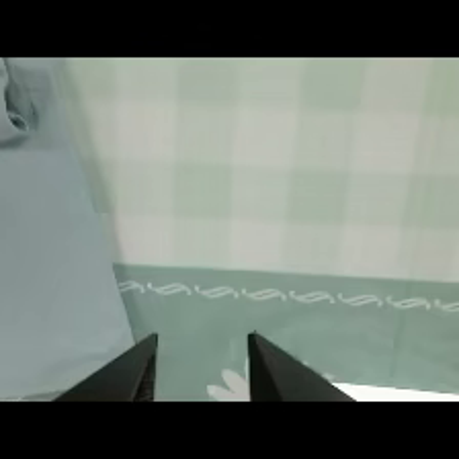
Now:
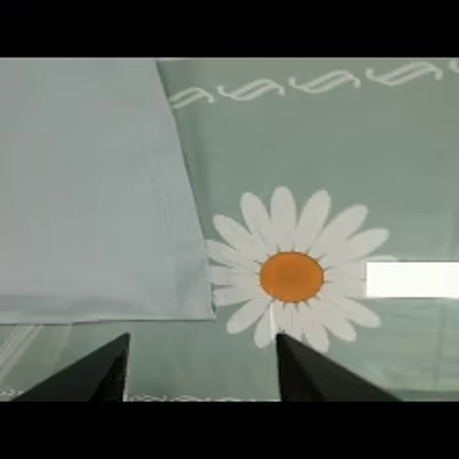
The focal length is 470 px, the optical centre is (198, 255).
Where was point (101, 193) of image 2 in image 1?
hidden
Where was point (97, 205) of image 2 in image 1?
hidden
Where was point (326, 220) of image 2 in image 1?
hidden
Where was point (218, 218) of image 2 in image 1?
[227, 375]
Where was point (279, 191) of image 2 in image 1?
hidden
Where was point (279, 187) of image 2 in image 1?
hidden
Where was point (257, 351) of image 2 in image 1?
out of view
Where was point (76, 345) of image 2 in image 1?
out of view
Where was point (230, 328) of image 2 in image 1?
out of view
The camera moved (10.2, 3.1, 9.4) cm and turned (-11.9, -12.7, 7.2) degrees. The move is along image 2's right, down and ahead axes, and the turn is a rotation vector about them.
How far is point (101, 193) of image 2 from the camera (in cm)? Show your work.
Same point in image 1: hidden, so can't triangulate
Depth: about 28.7 cm
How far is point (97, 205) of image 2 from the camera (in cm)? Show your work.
Same point in image 1: hidden, so can't triangulate
Depth: about 29.2 cm
